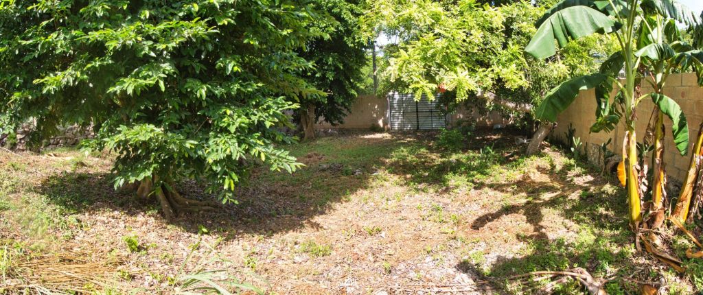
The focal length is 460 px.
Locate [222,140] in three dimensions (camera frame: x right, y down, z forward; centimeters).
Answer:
(-152, -8, 541)

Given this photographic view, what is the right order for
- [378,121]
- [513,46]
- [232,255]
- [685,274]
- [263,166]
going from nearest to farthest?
[685,274], [232,255], [513,46], [263,166], [378,121]

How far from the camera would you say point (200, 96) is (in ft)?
17.6

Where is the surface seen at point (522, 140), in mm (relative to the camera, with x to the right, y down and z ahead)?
(4392, -185, 11805)

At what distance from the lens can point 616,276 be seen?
4.66 metres

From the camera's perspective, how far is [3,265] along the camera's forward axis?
4.02 meters

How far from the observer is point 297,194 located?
868cm

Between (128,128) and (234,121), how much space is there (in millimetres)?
1238

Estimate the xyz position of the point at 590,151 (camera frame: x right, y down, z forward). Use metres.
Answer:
(4.62, 0.07, 8.92)

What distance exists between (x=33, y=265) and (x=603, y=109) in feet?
21.4

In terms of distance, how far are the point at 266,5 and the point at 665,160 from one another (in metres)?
5.81

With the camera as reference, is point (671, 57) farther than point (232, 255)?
No

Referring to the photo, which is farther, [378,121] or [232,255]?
[378,121]

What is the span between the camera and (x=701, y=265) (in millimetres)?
4477

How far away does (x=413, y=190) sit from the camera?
865cm

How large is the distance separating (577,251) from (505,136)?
9.24 meters

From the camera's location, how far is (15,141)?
926cm

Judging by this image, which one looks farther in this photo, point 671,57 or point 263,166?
point 263,166

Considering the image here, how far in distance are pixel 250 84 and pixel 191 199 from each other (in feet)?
7.79

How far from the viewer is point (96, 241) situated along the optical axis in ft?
17.1

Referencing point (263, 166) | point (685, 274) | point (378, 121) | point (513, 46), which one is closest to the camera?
point (685, 274)

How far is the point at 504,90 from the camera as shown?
9977mm

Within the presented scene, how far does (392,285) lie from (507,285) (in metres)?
1.22
